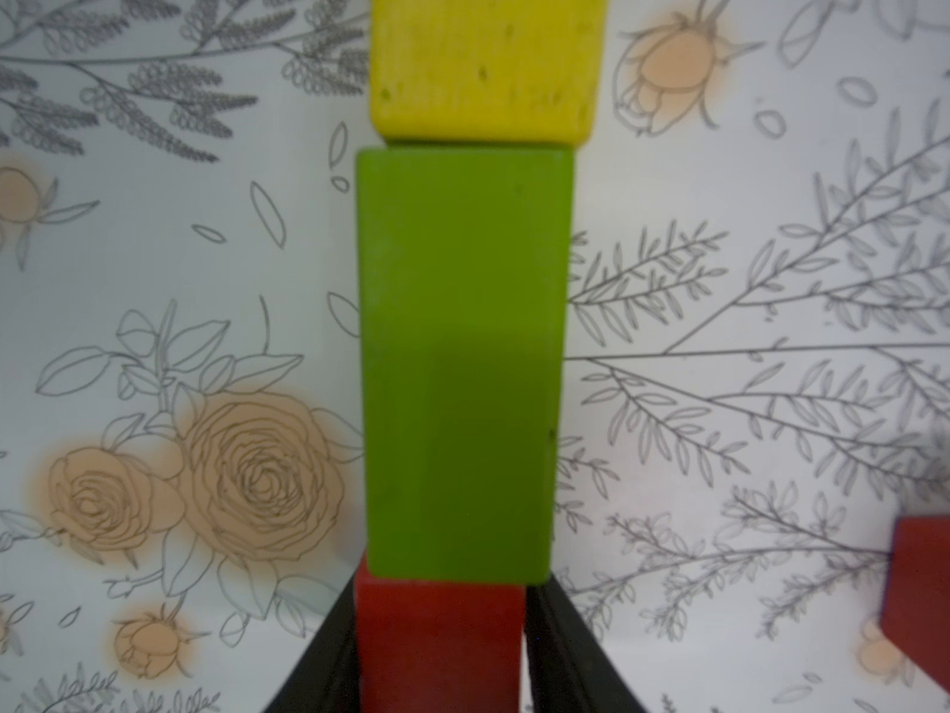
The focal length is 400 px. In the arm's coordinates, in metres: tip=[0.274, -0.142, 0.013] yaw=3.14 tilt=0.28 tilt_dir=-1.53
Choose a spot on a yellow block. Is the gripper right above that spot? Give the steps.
Yellow block: pixel (484, 70)
Where the gripper would land: (445, 580)
Error right in the image ≈ 0.006 m
Error up in the image ≈ 0.090 m
Image right, in the arm's axes = (cos(yaw), sin(yaw)) = (cos(3.14), sin(3.14)) = (-1.000, 0.002)
Image up, in the arm's axes = (-sin(yaw), cos(yaw)) = (-0.002, -1.000)
Move = error right × image right + error up × image up = 0.006 × (-1.000, 0.002) + 0.090 × (-0.002, -1.000) = (-0.006, -0.090) m
Target = tip + move = (0.274, -0.142) + (-0.006, -0.090) = (0.268, -0.232) m
Length of the move = √((-0.006)² + (-0.090)²) = 0.090 m
Lined up (within 0.02 m)? 0.090 ≥ 0.02, so no
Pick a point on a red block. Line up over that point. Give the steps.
Red block: pixel (437, 632)
Where the gripper would land: (445, 580)
Error right in the image ≈ -0.002 m
Error up in the image ≈ 0.006 m, after correcting for the viewing angle (in raw pixels, the point is below the landing spot)
Image right, in the arm's axes = (cos(yaw), sin(yaw)) = (cos(3.14), sin(3.14)) = (-1.000, 0.002)
Image up, in the arm's axes = (-sin(yaw), cos(yaw)) = (-0.002, -1.000)
Move = error right × image right + error up × image up = -0.002 × (-1.000, 0.002) + 0.006 × (-0.002, -1.000) = (0.002, -0.006) m
Target = tip + move = (0.274, -0.142) + (0.002, -0.006) = (0.276, -0.148) m
Length of the move = √(0.002² + (-0.006)²) = 0.006 m
Lined up to begin with (within 0.02 m)? 0.006 < 0.02, so yes
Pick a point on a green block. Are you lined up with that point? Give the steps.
Green block: pixel (465, 211)
Where the gripper would land: (445, 580)
Error right in the image ≈ 0.003 m
Error up in the image ≈ 0.074 m
Image right, in the arm's axes = (cos(yaw), sin(yaw)) = (cos(3.14), sin(3.14)) = (-1.000, 0.002)
Image up, in the arm's axes = (-sin(yaw), cos(yaw)) = (-0.002, -1.000)
Move = error right × image right + error up × image up = 0.003 × (-1.000, 0.002) + 0.074 × (-0.002, -1.000) = (-0.003, -0.074) m
Target = tip + move = (0.274, -0.142) + (-0.003, -0.074) = (0.271, -0.216) m
Length of the move = √((-0.003)² + (-0.074)²) = 0.074 m
Lined up (within 0.02 m)? 0.074 ≥ 0.02, so no
